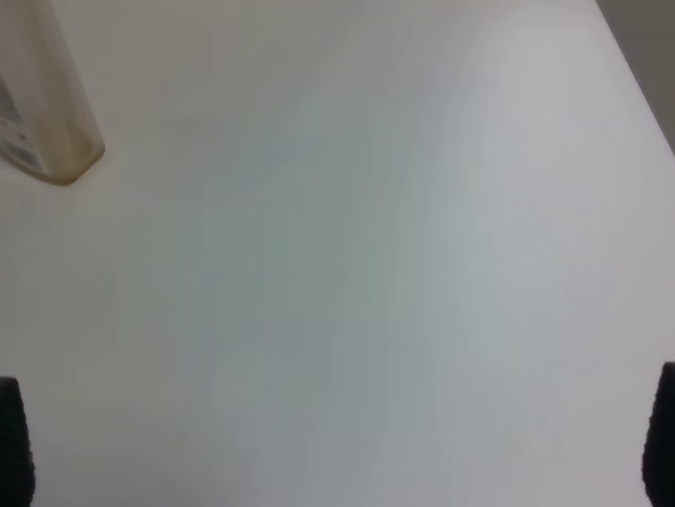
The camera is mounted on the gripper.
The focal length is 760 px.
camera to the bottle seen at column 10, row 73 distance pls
It's roughly 0.355 meters from the lens.
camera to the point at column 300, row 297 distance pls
It's roughly 0.379 meters from the lens.
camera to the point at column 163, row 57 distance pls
It's roughly 0.482 meters from the lens.
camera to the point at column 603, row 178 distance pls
It's roughly 0.425 meters from the lens.
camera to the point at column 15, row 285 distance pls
It's roughly 0.383 meters from the lens.
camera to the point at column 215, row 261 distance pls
It's roughly 0.392 meters from the lens.
